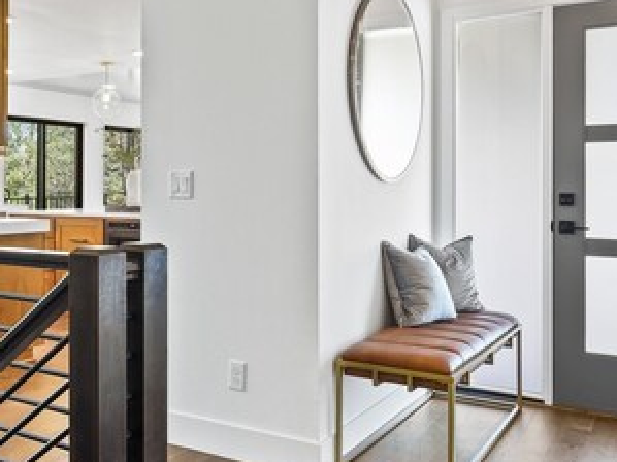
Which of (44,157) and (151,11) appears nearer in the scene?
(151,11)

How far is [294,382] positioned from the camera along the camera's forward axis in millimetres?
2771

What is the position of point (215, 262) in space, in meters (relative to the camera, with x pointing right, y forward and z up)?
(-0.39, 2.90, -0.13)

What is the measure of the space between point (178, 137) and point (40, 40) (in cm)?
345

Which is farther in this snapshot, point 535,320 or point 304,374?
point 535,320

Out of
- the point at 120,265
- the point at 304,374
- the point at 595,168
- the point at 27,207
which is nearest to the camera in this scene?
the point at 120,265

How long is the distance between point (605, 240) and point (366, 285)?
136 centimetres

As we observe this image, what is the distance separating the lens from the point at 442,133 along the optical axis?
4122 millimetres

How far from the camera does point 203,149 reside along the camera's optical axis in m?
2.91

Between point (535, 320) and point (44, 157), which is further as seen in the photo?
point (44, 157)

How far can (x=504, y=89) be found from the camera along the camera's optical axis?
13.3ft

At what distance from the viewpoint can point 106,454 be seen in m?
1.22

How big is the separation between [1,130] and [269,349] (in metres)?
2.21

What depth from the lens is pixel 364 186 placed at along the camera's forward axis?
10.3 feet

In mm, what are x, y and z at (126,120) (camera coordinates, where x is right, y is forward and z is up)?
(-2465, 9210, 1498)

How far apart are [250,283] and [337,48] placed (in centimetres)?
101

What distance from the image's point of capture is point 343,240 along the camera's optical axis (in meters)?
2.94

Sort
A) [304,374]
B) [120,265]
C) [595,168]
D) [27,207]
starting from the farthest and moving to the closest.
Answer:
1. [27,207]
2. [595,168]
3. [304,374]
4. [120,265]

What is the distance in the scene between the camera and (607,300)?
12.4ft

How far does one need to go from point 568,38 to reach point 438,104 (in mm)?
724

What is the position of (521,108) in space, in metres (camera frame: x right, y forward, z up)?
(1.13, 4.01, 0.67)

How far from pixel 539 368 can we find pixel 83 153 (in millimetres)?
6447

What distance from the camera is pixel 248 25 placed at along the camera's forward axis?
9.13 feet
